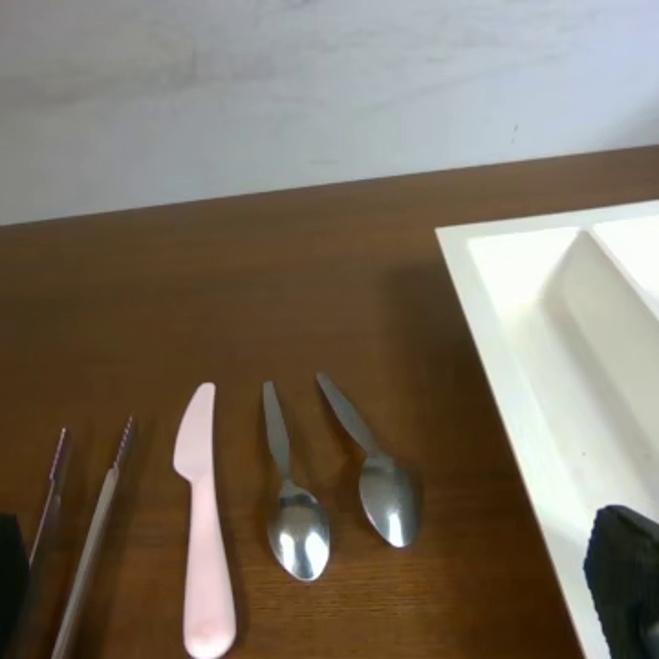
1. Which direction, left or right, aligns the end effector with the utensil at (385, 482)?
Right.
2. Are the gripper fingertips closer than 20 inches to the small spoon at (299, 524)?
Yes.
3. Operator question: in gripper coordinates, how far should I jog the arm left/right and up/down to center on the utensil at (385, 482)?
Right 36 millimetres and down 116 millimetres.
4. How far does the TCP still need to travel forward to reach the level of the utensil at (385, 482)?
Approximately 151 millimetres.
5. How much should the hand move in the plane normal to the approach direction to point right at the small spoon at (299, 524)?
Left 5 millimetres and down 125 millimetres.
